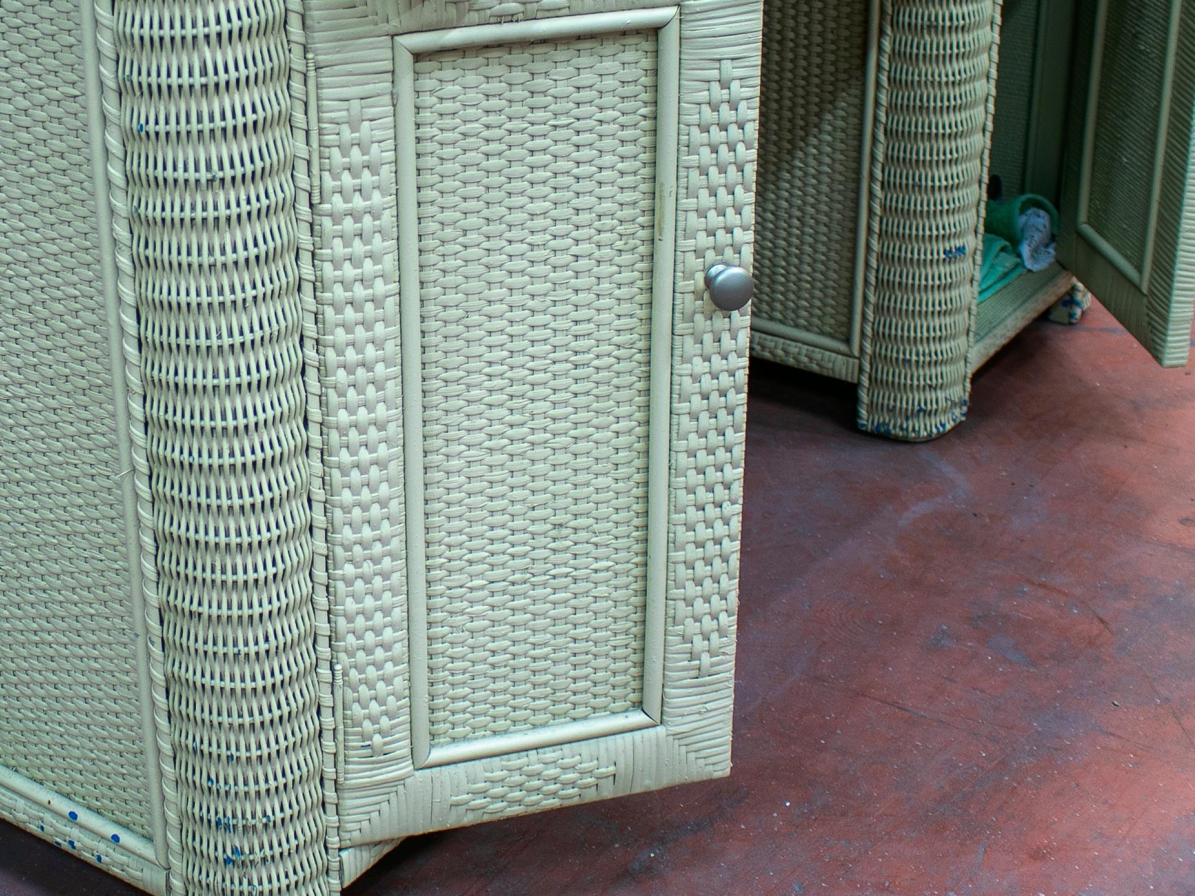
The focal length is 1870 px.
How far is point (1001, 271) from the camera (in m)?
2.260
